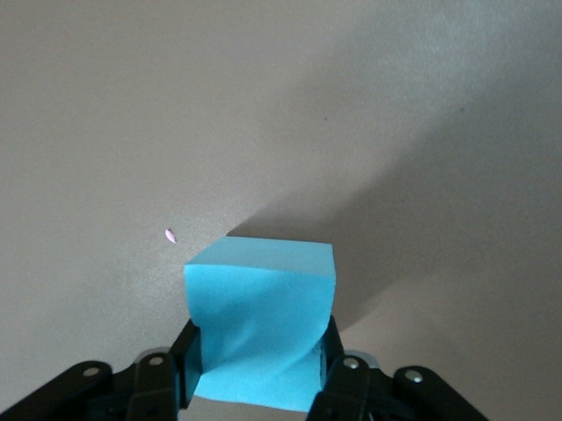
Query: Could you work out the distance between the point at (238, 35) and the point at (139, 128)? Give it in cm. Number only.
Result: 7.6
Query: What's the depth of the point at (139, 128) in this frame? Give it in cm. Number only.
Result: 19.5
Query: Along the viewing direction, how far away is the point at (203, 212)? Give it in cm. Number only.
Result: 19.7
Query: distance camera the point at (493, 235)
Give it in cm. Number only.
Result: 18.3
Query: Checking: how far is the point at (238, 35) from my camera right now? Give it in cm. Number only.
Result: 18.4
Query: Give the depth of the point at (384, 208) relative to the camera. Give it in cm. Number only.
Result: 18.7
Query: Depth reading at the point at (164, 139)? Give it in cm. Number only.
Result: 19.4
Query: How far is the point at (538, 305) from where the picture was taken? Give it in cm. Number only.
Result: 18.5
